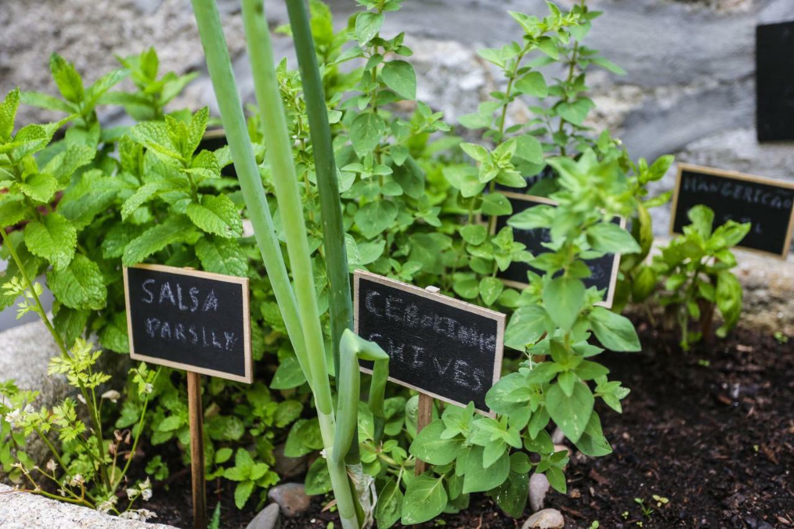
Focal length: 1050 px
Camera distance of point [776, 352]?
90.4 cm
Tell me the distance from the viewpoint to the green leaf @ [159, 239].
70.7 cm
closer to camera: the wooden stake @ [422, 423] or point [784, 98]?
The wooden stake @ [422, 423]
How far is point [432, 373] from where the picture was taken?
67.5 cm
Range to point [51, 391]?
77.0 cm
